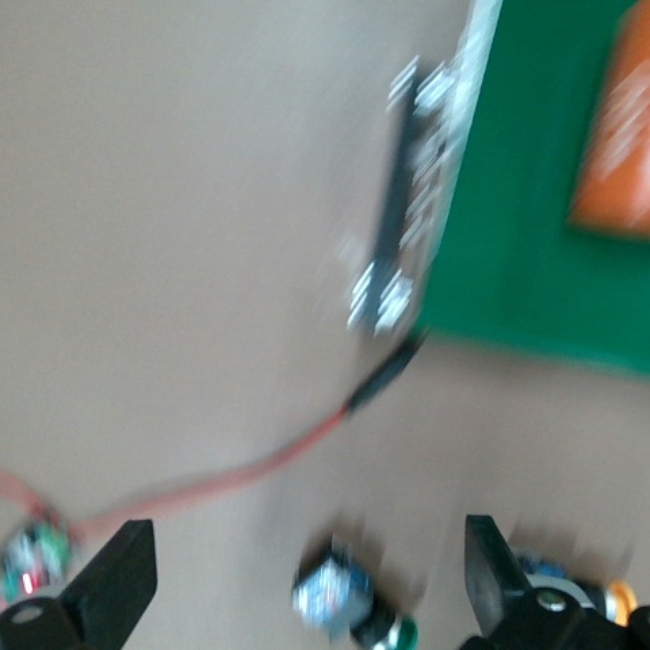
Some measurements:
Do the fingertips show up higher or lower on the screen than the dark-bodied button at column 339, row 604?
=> higher
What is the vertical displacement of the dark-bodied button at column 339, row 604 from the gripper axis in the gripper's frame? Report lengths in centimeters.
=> down: 10.9cm
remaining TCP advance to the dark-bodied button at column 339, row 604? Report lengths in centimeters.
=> 13.0cm
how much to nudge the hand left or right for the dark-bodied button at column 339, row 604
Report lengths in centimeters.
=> right: 0.6cm
